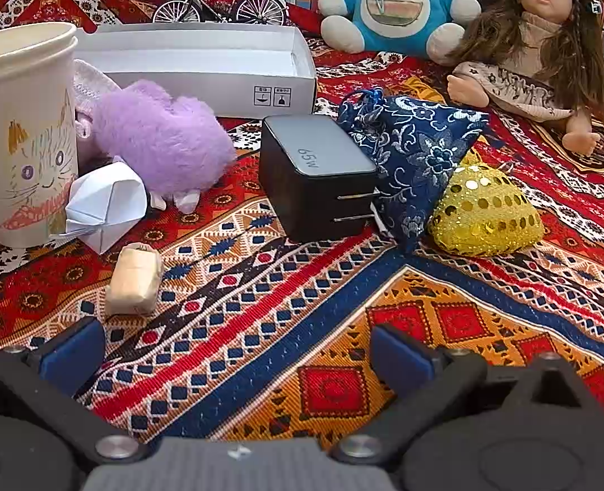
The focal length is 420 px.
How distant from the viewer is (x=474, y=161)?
22.3cm

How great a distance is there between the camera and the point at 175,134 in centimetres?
19.5

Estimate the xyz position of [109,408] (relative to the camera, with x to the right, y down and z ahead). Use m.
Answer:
(-0.062, 0.055, 0.121)

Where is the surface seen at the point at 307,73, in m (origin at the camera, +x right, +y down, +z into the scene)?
(0.007, -0.144, 0.330)

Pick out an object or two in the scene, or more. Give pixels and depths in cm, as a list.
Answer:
- small wrapped beige block (134, 281): 15.2 cm
- black charger (312, 177): 18.1 cm
- purple fluffy toy (156, 138): 19.0 cm
- folded white paper (106, 205): 16.2 cm

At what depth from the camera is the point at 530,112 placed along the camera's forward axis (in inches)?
15.31

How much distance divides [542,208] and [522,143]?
12.4 cm

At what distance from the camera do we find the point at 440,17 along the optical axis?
458 millimetres

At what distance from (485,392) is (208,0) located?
56.1cm

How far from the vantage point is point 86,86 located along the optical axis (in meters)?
0.20

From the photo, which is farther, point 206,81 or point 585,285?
point 206,81

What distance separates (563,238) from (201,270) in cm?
22.8

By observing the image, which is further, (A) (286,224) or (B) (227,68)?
(B) (227,68)

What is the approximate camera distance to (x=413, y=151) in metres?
0.19

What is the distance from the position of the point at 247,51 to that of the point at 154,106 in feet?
0.96

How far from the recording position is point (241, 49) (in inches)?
17.80

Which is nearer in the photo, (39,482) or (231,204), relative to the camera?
(39,482)

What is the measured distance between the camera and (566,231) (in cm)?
24.9
